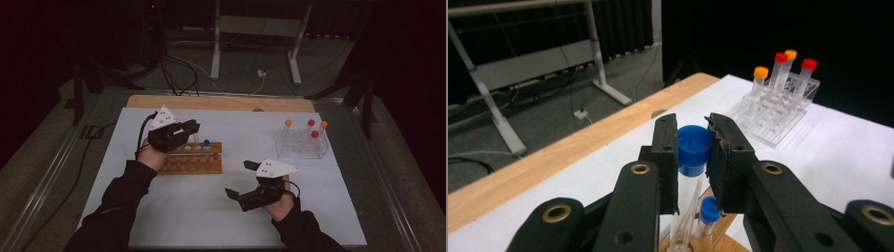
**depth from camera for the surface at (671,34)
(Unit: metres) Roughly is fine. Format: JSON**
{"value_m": 1.5}

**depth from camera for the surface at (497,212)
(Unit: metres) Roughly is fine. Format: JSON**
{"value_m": 0.3}

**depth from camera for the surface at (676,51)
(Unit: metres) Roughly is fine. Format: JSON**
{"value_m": 1.5}

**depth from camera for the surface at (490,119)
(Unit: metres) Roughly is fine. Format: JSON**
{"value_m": 1.6}

